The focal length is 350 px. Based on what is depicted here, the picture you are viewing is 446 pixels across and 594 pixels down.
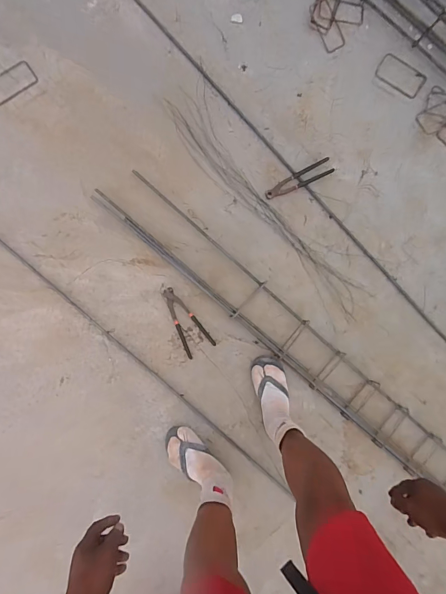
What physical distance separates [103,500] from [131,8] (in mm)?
1532

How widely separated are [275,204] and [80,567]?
100.3 centimetres

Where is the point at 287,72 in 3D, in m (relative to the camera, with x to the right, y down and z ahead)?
(0.210, -0.733, 1.149)

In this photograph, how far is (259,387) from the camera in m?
1.10

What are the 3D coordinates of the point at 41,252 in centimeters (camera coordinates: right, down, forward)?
(-55.2, -13.5, 107.3)

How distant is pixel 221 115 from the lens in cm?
112.4

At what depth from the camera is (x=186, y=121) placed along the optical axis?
1.11 meters

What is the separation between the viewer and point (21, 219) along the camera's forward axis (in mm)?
1069

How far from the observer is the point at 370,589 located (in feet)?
1.66

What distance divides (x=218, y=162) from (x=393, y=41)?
0.73 metres

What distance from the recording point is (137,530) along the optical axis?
43.86 inches

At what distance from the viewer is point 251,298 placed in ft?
3.66

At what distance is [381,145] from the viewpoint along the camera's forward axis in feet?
3.81

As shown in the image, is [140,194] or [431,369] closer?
[140,194]

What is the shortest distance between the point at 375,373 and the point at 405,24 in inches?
46.38

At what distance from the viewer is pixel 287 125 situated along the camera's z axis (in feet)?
3.76

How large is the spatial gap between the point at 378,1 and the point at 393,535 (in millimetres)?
1787

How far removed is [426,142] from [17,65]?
1323 millimetres

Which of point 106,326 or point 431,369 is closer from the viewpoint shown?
point 106,326

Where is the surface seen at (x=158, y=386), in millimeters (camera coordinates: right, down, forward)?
(-200, 281, 1104)
